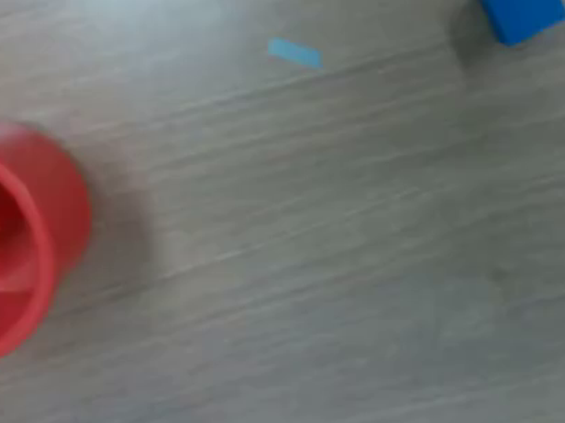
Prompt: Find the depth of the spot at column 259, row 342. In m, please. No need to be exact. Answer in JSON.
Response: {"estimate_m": 0.40}

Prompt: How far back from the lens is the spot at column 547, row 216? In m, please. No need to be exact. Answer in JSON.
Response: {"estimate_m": 0.37}

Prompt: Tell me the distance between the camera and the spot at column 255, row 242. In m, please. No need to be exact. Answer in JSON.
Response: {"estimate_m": 0.39}

